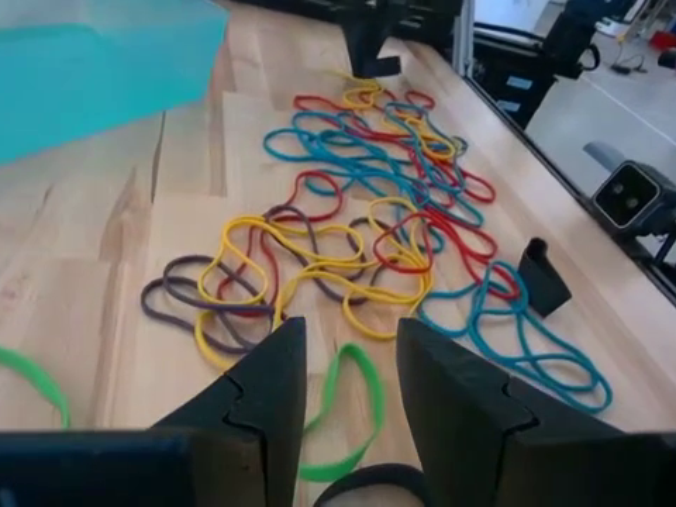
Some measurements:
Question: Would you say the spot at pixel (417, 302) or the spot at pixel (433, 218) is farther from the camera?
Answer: the spot at pixel (433, 218)

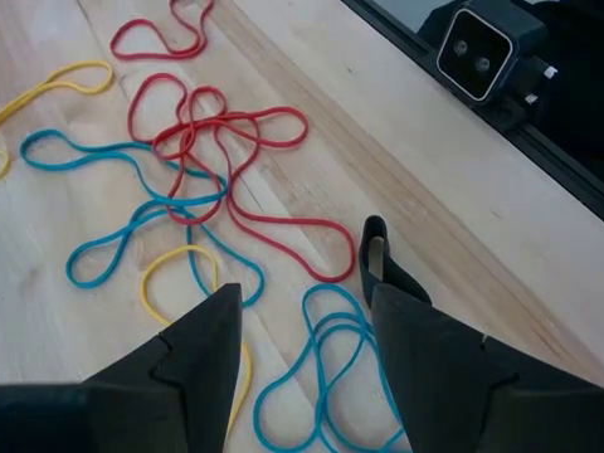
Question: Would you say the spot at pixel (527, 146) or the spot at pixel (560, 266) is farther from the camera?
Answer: the spot at pixel (527, 146)

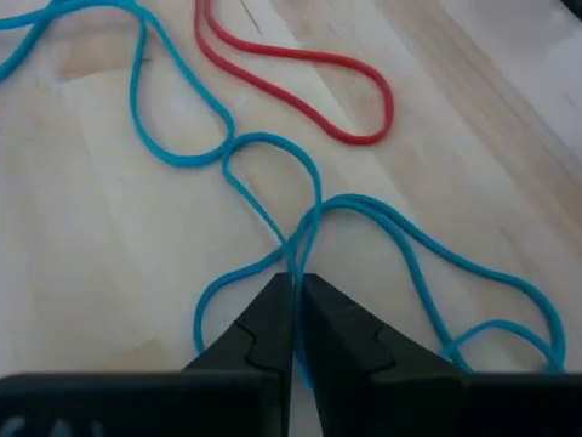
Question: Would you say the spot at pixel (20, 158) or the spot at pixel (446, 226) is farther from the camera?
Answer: the spot at pixel (446, 226)

